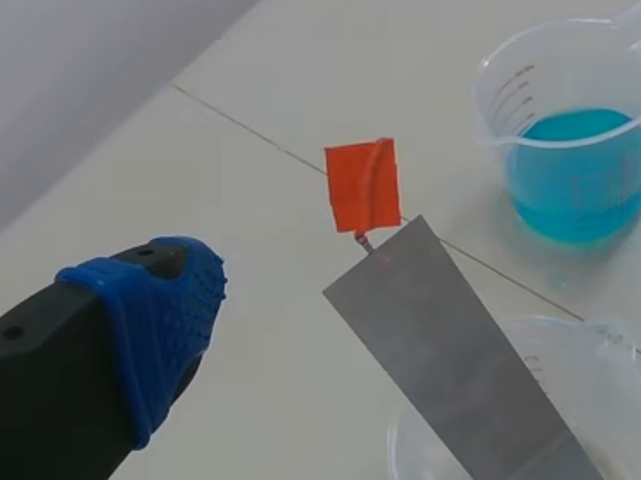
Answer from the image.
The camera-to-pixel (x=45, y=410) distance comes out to 8.3 cm.
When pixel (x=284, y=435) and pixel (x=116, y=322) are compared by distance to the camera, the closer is pixel (x=116, y=322).
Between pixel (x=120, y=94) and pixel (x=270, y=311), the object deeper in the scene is pixel (x=120, y=94).
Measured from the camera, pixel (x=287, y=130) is 49.8 cm away.
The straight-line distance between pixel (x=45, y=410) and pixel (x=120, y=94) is 69.1 cm.
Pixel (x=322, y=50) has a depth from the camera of 54.0 cm.
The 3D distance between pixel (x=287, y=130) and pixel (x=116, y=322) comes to 41.3 cm.
